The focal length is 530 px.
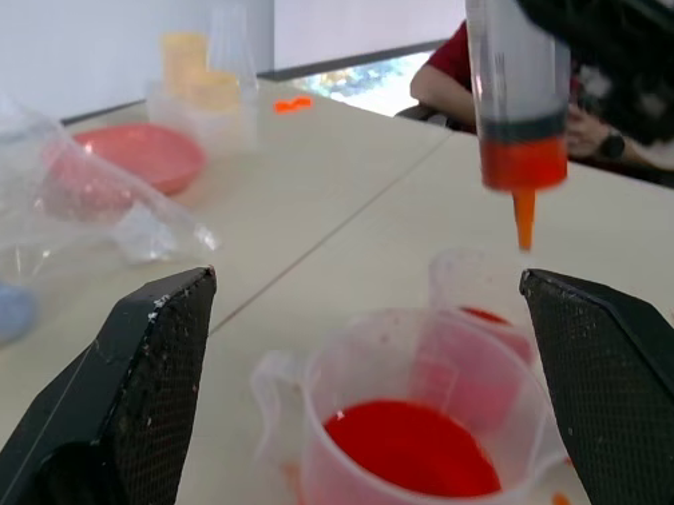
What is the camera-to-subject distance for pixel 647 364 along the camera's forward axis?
0.219 ft

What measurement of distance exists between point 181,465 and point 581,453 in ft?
0.197

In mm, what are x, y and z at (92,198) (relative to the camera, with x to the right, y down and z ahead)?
(-194, -43, 414)

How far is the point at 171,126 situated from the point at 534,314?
563 mm

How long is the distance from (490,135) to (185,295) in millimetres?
170

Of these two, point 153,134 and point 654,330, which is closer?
point 654,330

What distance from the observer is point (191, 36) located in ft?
1.963

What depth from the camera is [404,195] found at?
565mm

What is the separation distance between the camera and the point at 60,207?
0.405 metres

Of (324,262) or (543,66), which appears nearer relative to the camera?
(543,66)

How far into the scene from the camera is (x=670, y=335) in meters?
0.070

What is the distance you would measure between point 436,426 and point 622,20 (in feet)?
0.592

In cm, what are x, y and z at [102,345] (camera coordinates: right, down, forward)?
(-3.0, 1.2, 6.7)

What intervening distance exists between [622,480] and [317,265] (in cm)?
37.5

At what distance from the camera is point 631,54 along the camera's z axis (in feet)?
0.606

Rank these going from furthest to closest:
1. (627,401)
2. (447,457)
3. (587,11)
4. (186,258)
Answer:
(186,258) > (447,457) > (587,11) > (627,401)

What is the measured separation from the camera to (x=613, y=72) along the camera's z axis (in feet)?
0.632

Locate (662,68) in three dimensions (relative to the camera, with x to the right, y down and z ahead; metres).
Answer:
(0.113, -0.064, 0.184)

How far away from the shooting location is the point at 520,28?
19.1cm

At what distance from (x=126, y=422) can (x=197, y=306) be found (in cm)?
3.0

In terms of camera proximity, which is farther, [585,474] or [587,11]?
[587,11]

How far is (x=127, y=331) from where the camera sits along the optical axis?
6.9cm

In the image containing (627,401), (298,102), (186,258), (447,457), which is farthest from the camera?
(298,102)
